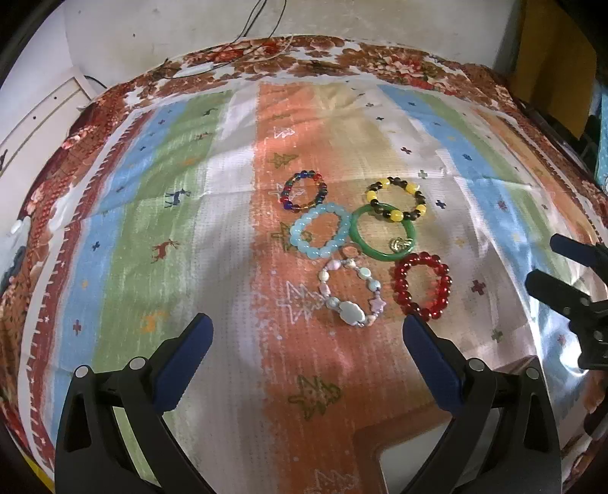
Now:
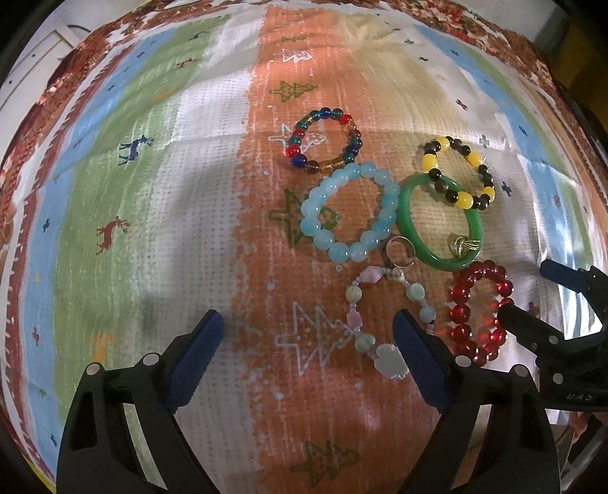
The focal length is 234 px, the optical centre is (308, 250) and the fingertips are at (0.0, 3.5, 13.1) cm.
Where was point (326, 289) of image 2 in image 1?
[306, 274]
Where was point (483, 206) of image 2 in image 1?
[413, 217]
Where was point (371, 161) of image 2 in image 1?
[333, 201]
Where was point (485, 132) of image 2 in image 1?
[424, 166]
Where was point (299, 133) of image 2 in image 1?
[287, 189]
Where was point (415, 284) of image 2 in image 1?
[363, 268]
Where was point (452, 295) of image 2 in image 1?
[394, 275]
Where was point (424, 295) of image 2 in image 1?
[370, 274]
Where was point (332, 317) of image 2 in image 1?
[311, 290]
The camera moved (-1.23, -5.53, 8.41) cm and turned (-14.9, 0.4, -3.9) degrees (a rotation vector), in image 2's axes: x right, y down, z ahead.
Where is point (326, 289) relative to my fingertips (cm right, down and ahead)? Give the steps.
Same point in image 1: (306, 274)
Lens distortion: small
With the camera's turn undone = (306, 274) rotated by (14.9, -0.4, 3.9) degrees = (305, 213)
Disparity in y = 213 − 289 = -76 px
Pixels from centre = 213 − 250 = -37 px
Depth = (focal length × move down − pixels from centre × move ahead) ÷ disparity = (234 × (-5.53) − (-37) × 8.41) ÷ (-76) = (-1294.02 − (-311.17)) ÷ (-76) = -982.85 ÷ (-76) = 12.9 cm
Right of the camera = (x − centre x) × depth ÷ focal length = (326 − 308) × 12.9 ÷ 234 = 1.0 cm
Down from the camera = (y − centre y) × depth ÷ focal length = (289 − 250) × 12.9 ÷ 234 = 2.1 cm
From the fingertips = (right, down, depth) − fingertips = (1.0, 2.1, 12.9) − (0.0, 3.5, 13.1) = (1.0, -1.4, -0.2) cm
Is that point where the fingertips would close? maybe
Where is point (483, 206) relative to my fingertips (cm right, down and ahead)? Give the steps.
Same point in image 1: (413, 217)
Lens distortion: too large to triangulate
Estimated depth ≈ 13.6 cm
Right of the camera ≈ 13.1 cm
Down from the camera ≈ -3.3 cm
From the fingertips = (right, down, depth) − fingertips = (13.1, -3.3, 13.6) − (0.0, 3.5, 13.1) = (13.1, -6.8, 0.5) cm
Is that point where the fingertips would close? no
